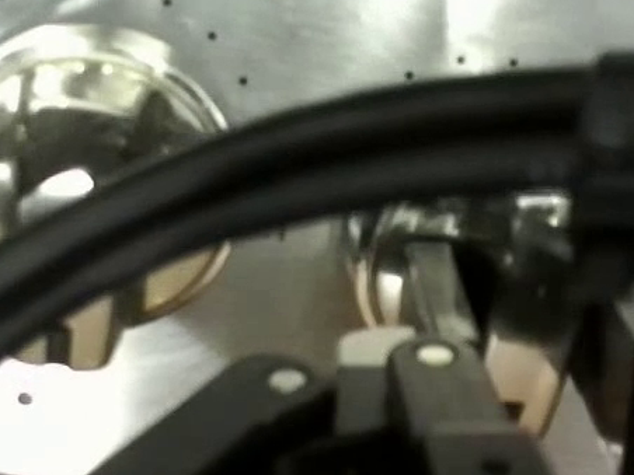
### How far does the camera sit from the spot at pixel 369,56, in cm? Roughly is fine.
Around 18cm.

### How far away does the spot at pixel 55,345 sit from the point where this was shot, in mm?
Around 152mm.

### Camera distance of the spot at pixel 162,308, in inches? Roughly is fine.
Around 7in.

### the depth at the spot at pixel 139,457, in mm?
Around 108mm.

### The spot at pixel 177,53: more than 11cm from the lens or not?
Yes.

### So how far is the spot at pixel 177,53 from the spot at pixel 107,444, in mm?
Around 78mm.

